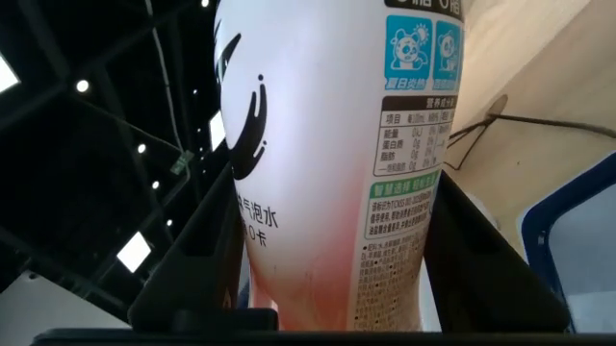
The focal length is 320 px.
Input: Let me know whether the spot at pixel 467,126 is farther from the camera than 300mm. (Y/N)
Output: Y.
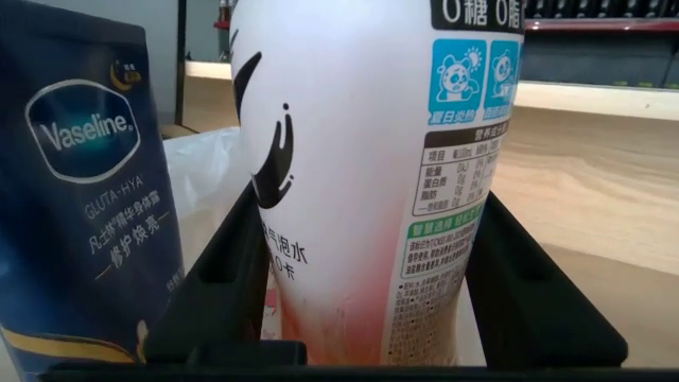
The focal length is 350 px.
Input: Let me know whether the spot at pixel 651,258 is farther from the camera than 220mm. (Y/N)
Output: Y.
